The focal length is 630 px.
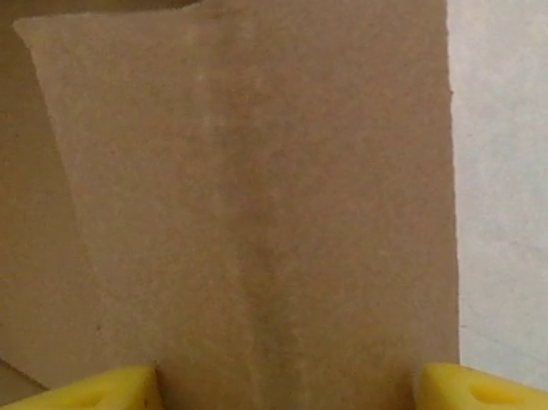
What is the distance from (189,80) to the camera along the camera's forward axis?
66mm

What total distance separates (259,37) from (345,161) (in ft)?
0.072

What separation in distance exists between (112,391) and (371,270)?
1.50 inches

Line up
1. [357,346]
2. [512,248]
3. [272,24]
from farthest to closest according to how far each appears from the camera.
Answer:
[512,248] → [357,346] → [272,24]

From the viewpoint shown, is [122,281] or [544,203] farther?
[544,203]

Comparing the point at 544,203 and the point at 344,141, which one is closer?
the point at 344,141

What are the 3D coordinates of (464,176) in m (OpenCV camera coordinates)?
(0.089, -0.014, 0.294)

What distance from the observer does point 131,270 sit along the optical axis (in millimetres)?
92

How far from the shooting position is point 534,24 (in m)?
0.317

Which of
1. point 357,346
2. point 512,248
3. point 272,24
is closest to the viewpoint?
point 272,24

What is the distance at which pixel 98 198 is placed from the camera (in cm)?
9.1

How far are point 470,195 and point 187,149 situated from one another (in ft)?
0.795

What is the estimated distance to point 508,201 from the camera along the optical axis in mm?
292

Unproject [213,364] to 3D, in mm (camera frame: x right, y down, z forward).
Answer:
(-8, 21, 85)

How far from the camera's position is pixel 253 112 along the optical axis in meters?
0.066

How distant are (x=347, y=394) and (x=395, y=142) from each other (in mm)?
35

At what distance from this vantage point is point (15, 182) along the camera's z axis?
191 millimetres

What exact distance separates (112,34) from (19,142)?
119mm

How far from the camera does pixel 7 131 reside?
0.181 m

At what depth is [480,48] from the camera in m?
0.312

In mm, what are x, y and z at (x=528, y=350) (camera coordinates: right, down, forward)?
(110, 63, 275)

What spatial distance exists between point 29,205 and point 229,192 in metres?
0.140

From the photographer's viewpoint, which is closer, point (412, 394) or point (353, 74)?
point (353, 74)
